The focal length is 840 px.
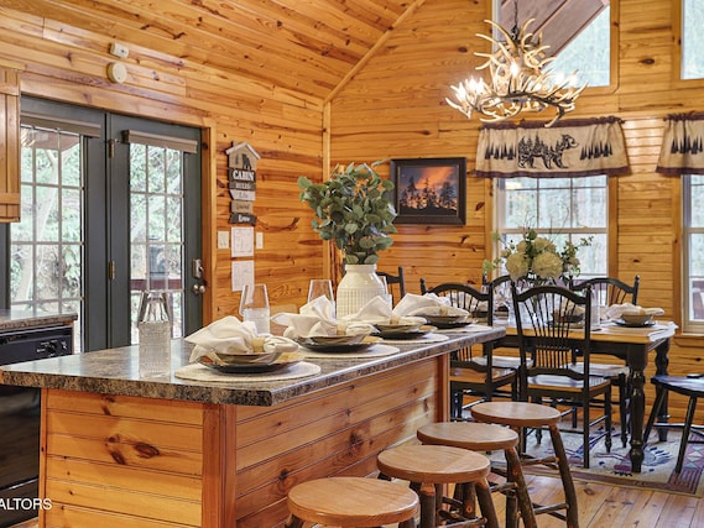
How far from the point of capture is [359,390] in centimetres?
279

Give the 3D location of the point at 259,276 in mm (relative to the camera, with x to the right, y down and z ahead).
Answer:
(-716, 95, 6493)

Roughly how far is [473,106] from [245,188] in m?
2.02

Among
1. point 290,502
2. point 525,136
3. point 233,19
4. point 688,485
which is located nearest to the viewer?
point 290,502

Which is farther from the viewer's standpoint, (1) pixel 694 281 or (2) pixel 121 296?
(1) pixel 694 281

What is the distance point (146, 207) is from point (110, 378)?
3564mm

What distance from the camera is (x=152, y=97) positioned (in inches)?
211

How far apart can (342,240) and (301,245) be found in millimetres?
4111

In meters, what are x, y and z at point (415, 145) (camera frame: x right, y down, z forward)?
(0.53, -0.99, 7.05)

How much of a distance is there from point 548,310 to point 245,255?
237cm

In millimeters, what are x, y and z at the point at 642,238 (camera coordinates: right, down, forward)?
(2163, -193, 6311)

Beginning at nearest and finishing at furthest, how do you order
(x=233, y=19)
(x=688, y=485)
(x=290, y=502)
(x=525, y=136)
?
(x=290, y=502)
(x=688, y=485)
(x=233, y=19)
(x=525, y=136)

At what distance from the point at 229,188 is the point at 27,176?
1.82m

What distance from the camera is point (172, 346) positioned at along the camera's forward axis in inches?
105

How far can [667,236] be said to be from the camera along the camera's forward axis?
624cm

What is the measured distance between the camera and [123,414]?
210cm

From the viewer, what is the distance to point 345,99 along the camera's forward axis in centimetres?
734

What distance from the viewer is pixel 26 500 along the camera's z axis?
3.87m

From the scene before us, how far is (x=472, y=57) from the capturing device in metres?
6.84

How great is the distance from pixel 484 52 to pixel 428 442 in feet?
15.8

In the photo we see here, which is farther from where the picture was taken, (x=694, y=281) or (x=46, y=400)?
(x=694, y=281)

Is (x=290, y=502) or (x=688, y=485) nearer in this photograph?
(x=290, y=502)

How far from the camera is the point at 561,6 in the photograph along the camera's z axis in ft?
22.3
